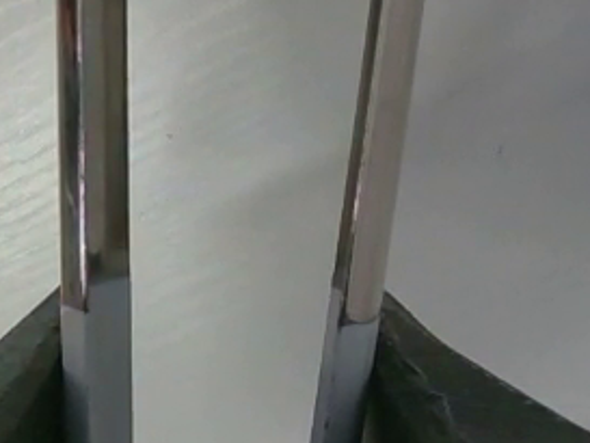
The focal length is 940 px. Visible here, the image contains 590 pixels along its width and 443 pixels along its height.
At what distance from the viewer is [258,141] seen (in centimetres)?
17.7

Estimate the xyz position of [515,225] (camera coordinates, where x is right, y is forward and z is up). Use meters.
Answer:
(0.042, 0.182, -0.001)

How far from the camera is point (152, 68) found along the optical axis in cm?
17.1

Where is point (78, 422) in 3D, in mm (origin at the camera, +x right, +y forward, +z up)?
(-24, 102, -22)

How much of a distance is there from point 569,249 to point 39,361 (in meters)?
0.116

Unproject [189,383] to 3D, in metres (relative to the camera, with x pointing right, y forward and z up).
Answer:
(-0.023, 0.201, -0.035)

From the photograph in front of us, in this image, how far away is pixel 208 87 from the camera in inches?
6.79

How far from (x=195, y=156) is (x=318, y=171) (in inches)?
0.93

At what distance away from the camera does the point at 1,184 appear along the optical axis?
18.2 centimetres

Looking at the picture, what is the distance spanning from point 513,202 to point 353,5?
4.9cm

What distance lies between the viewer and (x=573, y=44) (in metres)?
0.167

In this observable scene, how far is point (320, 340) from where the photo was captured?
0.195 m

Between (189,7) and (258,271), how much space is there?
55 millimetres

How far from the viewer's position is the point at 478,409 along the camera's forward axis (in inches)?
3.58

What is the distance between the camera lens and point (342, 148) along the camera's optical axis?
0.177 metres

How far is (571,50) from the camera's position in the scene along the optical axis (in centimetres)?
16.7

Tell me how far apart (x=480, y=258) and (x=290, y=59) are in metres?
0.054
